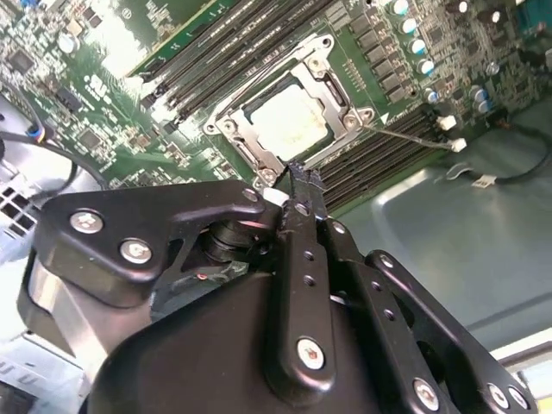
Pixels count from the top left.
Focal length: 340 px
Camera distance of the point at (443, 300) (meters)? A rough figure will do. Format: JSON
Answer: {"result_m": 0.18}
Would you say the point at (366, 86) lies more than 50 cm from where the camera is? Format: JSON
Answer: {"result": false}
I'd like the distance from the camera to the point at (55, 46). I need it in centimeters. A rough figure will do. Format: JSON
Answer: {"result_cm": 21}
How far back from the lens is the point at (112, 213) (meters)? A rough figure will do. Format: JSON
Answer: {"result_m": 0.07}
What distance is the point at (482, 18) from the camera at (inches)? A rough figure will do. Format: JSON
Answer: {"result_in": 8}
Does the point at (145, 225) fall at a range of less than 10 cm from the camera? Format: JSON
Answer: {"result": true}
